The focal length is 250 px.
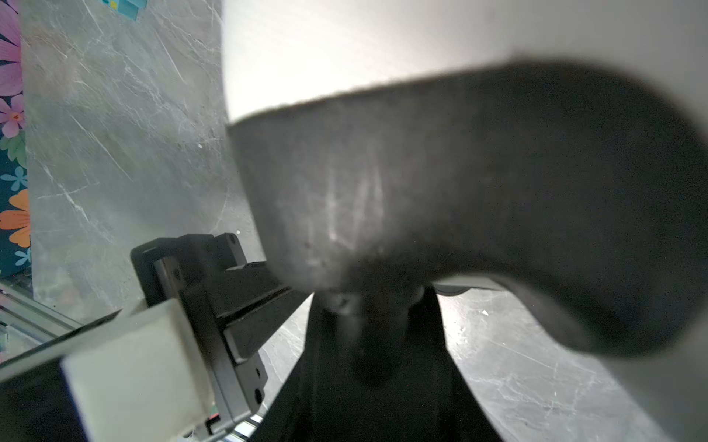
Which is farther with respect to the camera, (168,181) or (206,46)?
(168,181)

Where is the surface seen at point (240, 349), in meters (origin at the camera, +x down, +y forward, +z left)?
(0.069, 0.133, 0.069)

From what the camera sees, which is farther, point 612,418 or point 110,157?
point 110,157

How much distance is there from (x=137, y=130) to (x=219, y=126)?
0.402ft

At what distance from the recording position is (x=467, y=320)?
0.253 m

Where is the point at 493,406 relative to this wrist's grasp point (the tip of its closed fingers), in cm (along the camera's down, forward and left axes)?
(14.1, 16.7, -13.2)

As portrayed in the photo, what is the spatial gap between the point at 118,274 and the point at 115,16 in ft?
1.017

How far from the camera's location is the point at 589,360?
0.770 ft

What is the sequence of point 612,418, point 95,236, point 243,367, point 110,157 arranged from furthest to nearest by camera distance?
point 95,236 > point 110,157 > point 612,418 > point 243,367

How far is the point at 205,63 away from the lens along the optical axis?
274mm

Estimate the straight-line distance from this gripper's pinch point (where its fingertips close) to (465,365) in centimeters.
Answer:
21.9

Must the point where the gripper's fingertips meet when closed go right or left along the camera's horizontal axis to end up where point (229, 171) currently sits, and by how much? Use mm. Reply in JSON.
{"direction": "left", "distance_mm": 162}

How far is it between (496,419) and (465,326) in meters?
0.104

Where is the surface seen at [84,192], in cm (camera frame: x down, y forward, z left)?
(-2.8, 34.6, 39.8)

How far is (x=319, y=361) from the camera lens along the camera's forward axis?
0.062m

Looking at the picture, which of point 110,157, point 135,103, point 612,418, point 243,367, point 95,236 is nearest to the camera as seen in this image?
point 243,367

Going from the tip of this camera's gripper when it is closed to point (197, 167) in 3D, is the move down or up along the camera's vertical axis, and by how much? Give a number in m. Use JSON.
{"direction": "up", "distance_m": 0.103}

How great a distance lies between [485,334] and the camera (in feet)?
0.826

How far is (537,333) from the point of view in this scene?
0.241m

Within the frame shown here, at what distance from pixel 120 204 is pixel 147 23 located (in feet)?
0.704

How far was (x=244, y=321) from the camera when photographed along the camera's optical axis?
0.450 ft

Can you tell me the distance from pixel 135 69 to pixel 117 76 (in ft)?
0.100

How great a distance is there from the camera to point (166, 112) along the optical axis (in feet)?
0.970

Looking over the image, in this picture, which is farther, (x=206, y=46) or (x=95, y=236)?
(x=95, y=236)

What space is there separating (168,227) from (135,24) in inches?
8.86

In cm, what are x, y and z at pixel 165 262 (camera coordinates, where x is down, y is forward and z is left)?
(2.5, 13.7, 11.3)

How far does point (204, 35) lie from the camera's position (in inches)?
10.61
